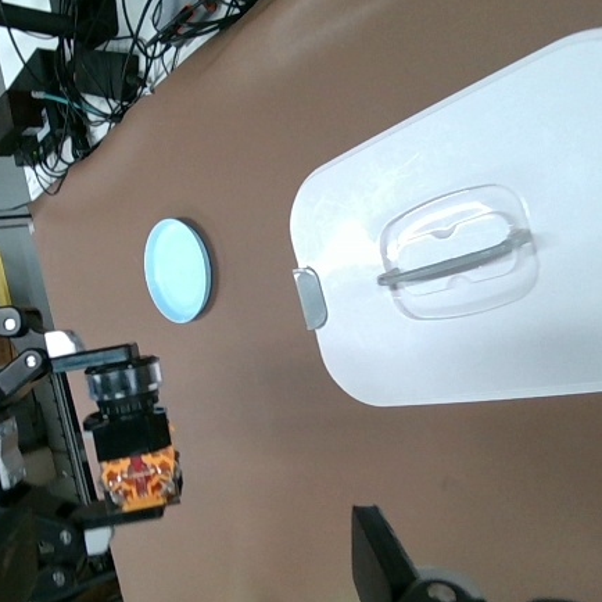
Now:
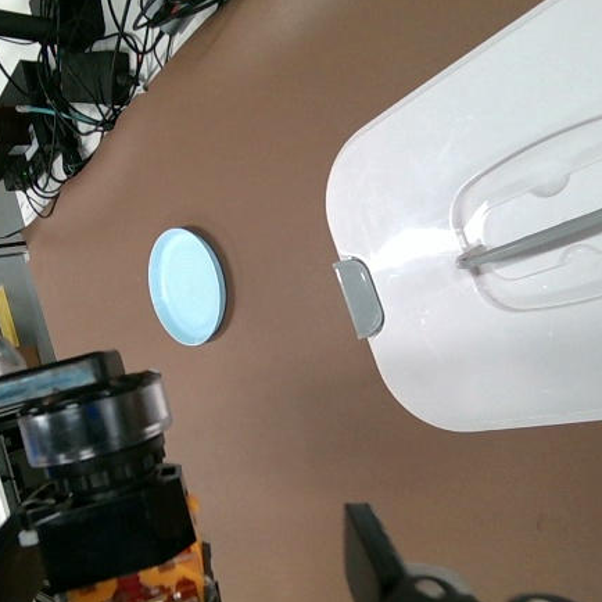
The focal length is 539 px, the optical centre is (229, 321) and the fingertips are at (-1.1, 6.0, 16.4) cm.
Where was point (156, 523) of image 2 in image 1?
[151, 432]
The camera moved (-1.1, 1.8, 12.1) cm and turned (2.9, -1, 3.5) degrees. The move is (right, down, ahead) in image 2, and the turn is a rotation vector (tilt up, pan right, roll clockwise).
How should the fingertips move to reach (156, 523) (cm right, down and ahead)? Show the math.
In image 1: (151, 432)
Lens distortion: small
Without the rotation = (151, 432) rotated by (-2.9, 1, -3.5) degrees = (168, 465)
Parallax in y = 465 − 523 = -58 px
Pixels from centre = 465 − 321 = 144 px
Depth = (focal length × move down − pixels from centre × move ahead) ÷ parallax = (539 × 1.8 − 144 × 12.1) ÷ (-58) = (970.2 − 1742.4) ÷ (-58) = -772.2 ÷ (-58) = 13.3 cm
Right of the camera = (x − centre x) × depth ÷ focal length = (156 − 229) × 13.3 ÷ 539 = -1.8 cm
Down from the camera = (y − centre y) × depth ÷ focal length = (523 − 321) × 13.3 ÷ 539 = 5.0 cm
From the fingertips = (right, down, depth) − fingertips = (-1.8, 5.0, 13.3) − (-1.1, 6.0, 16.4) = (-0.7, -1.0, -3.1) cm
Between the fingers? maybe
